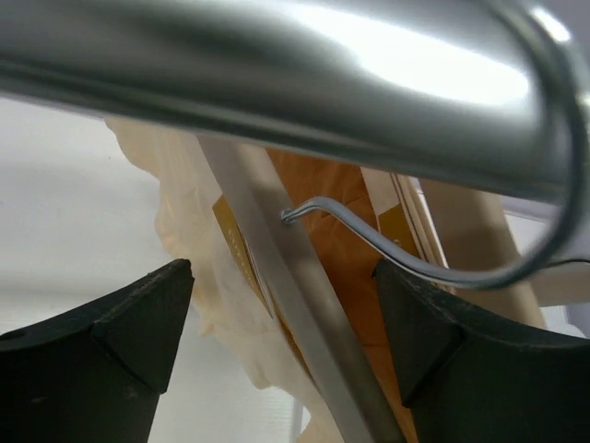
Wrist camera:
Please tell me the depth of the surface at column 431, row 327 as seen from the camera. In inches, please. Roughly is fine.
The depth is 4in.
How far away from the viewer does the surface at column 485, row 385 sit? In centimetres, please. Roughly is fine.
Around 7cm.
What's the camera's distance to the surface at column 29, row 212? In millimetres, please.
Looks like 418mm.
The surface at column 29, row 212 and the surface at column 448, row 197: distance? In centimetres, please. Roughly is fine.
It's about 46cm.
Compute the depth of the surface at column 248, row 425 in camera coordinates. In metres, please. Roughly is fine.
0.43m, roughly.
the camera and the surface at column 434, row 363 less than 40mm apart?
no
